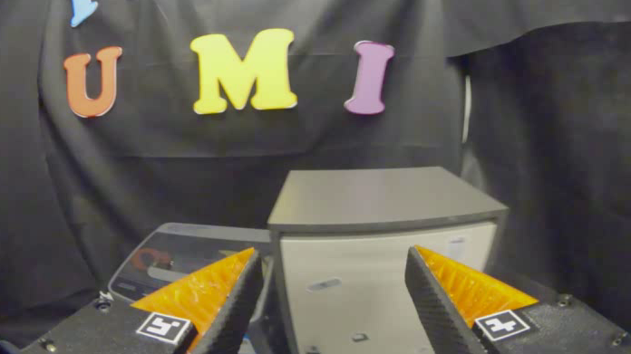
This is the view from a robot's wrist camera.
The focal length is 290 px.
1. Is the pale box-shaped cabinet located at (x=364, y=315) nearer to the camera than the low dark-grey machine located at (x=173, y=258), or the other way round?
The pale box-shaped cabinet
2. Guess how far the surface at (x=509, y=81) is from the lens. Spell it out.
Twenty-seven inches
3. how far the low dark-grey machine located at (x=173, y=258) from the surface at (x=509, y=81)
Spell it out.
Forty-two inches
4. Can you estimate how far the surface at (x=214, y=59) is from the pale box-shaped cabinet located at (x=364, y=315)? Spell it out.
Thirty-two inches
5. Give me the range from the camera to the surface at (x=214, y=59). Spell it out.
Twenty-nine inches
